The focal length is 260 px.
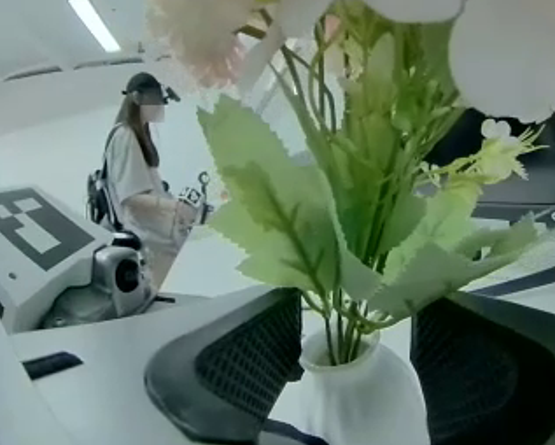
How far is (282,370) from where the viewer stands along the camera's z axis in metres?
0.10

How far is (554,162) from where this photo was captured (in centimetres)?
12.6

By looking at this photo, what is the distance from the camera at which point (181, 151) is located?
3.59 m

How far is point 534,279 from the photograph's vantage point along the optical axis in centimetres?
20.2

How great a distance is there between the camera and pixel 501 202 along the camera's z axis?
19.0 cm

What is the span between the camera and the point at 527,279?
20.8 cm
